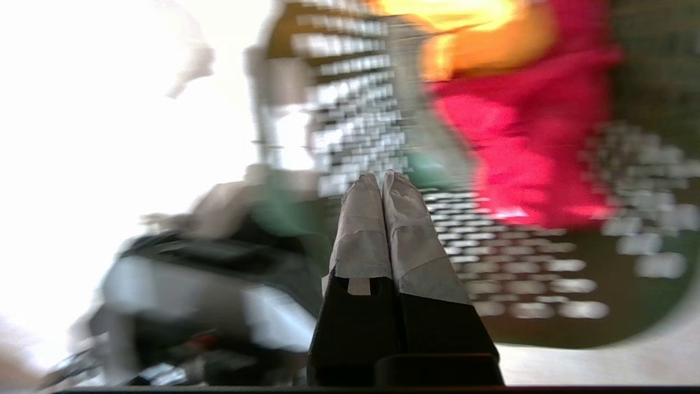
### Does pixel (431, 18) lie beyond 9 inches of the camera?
yes

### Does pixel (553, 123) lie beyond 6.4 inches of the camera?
yes

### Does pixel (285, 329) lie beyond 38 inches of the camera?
no

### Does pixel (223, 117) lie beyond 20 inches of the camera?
yes

